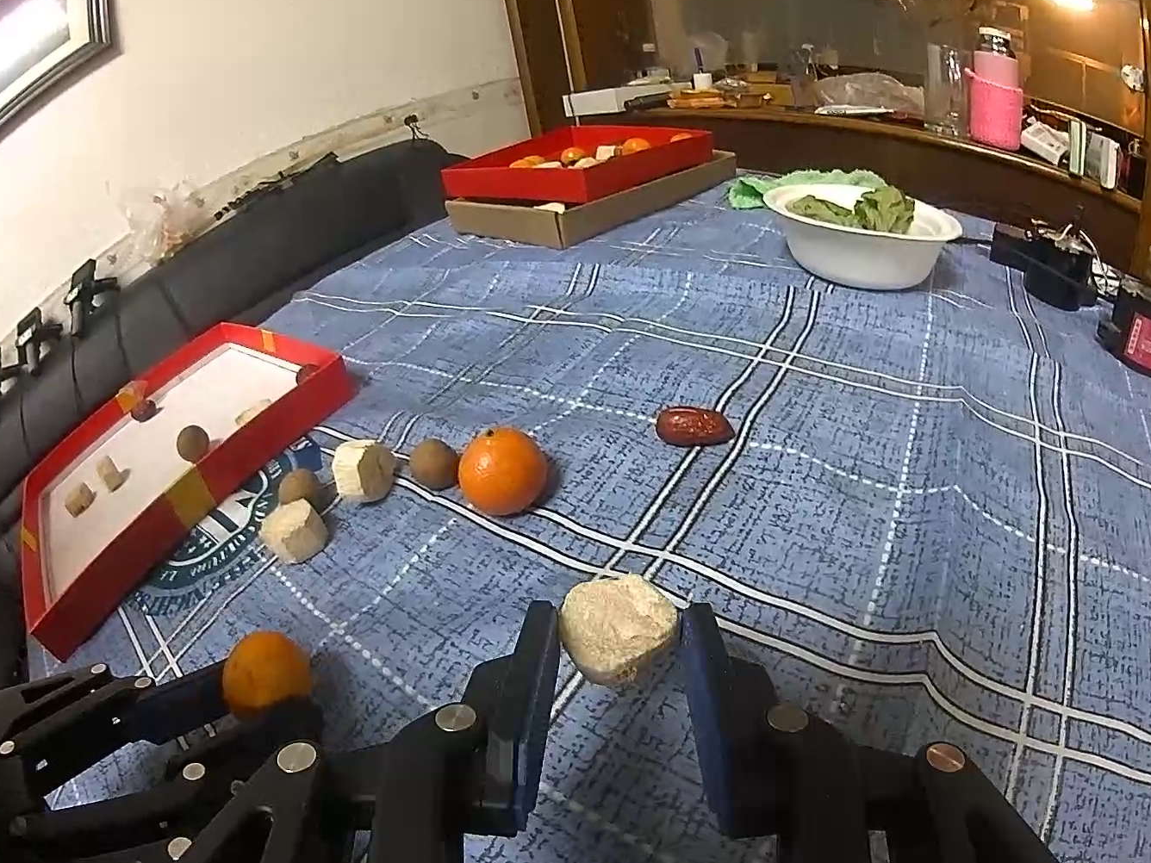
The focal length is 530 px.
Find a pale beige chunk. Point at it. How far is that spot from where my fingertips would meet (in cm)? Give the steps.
Where the fingertips would meet: at (621, 639), depth ≈ 12.9 cm
Pale beige chunk: at (618, 628), depth ≈ 11.6 cm
Ahead = object depth − fingertip depth = 11.6 − 12.9 = -1.3 cm
Right of the fingertips ≈ -0.1 cm
Down from the fingertips ≈ -0.6 cm
Straight-line distance = √(ahead² + right² + down²) = √((-1.3)² + (-0.1)² + (-0.6)²) = 1.4 cm
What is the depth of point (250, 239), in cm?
95.5
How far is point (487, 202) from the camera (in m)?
0.526
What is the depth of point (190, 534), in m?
0.229
